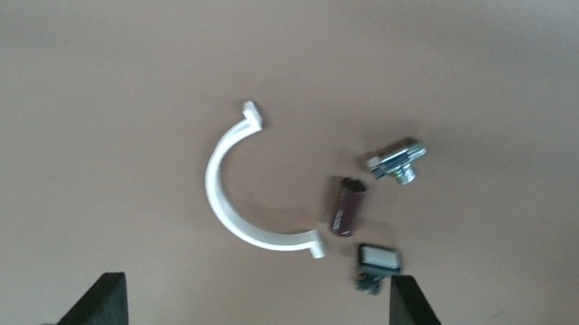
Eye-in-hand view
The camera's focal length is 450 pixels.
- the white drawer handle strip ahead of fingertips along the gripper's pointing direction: 34.5 centimetres
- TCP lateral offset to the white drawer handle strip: right: 3.7 centimetres
